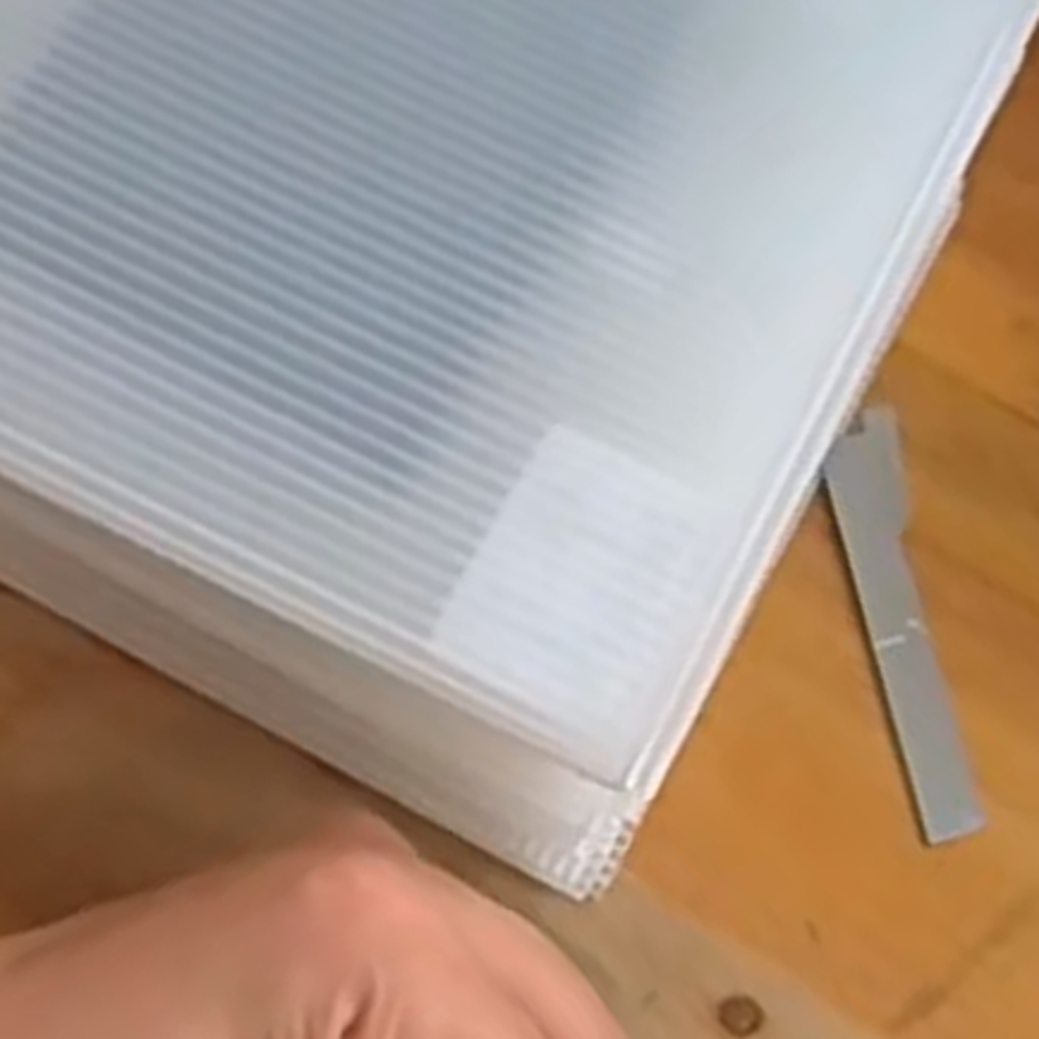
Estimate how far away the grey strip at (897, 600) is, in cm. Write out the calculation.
Endpoints: (850, 422), (946, 844)
Physical size ≈ 8.4 cm
Apparent size = sqrt((946 - 850)^2 + (844 - 422)^2) = 433 px
Focal length ≈ 1880 px
Distance from the camera = focal length * physical size / apparent size = 1880 * 8.4 / 433 = 36.5 cm
